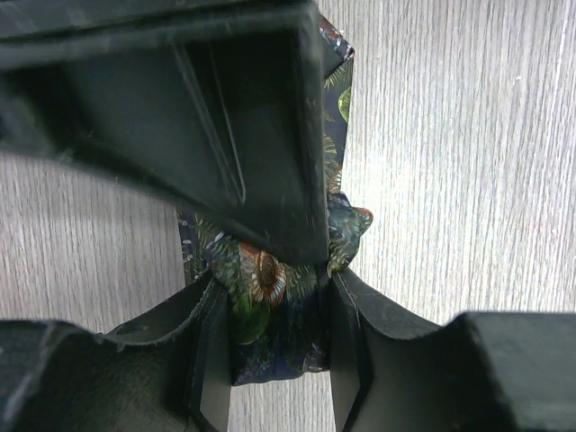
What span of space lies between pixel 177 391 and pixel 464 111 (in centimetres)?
16.2

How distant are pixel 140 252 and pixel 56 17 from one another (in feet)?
0.403

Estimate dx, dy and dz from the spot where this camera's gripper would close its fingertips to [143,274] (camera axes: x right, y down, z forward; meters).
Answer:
(-0.064, 0.008, 0.013)

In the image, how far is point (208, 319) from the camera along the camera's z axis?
0.082 meters

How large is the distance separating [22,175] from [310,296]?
13.5cm

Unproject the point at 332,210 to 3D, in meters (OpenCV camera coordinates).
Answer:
(0.015, -0.003, 0.122)

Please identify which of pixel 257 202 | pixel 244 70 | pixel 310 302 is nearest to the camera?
pixel 244 70

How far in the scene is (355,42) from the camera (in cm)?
15.3

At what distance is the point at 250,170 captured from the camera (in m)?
0.088

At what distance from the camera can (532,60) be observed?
15.9 cm

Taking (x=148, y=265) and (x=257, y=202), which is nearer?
(x=257, y=202)

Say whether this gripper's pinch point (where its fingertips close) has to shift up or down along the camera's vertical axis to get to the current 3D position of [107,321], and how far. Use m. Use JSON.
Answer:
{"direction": "down", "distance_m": 0.031}

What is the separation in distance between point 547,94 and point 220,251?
0.539 ft

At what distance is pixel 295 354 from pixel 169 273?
74 mm

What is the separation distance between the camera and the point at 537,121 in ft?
0.537

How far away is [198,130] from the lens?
7.9 centimetres

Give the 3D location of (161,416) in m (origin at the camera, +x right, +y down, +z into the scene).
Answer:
(-0.022, 0.034, 0.060)

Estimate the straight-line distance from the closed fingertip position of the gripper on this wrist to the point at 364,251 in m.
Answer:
0.043

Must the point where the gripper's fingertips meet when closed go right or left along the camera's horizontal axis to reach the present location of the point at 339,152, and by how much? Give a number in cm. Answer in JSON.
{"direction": "right", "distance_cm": 2.3}

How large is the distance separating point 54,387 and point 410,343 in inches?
1.51

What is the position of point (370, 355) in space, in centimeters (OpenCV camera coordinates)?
(1.4, 2.4, 6.2)

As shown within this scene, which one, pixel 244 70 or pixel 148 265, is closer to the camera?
pixel 244 70

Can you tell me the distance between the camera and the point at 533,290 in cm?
17.6

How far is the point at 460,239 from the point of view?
0.170m

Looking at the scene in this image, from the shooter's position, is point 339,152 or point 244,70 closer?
point 244,70

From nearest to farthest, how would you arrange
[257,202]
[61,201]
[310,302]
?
[257,202], [310,302], [61,201]

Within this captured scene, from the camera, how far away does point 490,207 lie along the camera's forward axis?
0.168 meters
